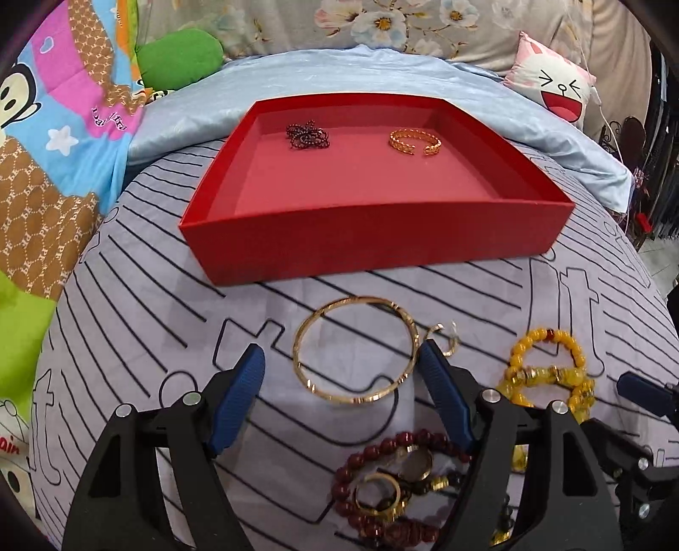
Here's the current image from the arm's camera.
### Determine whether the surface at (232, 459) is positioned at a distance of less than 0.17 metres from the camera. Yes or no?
Yes

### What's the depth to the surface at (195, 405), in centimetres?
6.6 centimetres

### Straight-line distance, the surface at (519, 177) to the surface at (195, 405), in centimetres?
25.6 centimetres

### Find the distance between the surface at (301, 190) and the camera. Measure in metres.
0.203 metres

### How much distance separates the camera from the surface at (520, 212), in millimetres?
120 millimetres

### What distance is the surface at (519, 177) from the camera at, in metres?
0.172 metres

